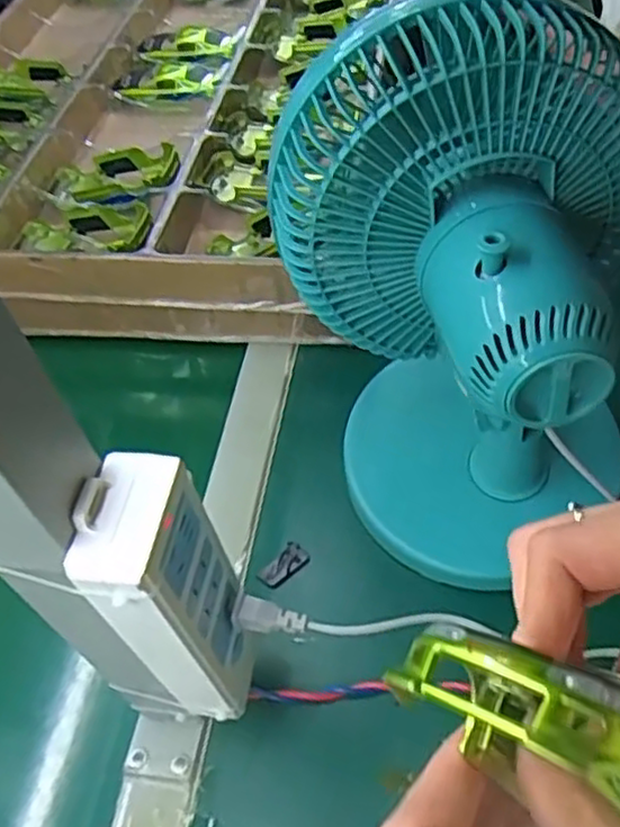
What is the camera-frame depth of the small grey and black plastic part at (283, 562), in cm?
51.0
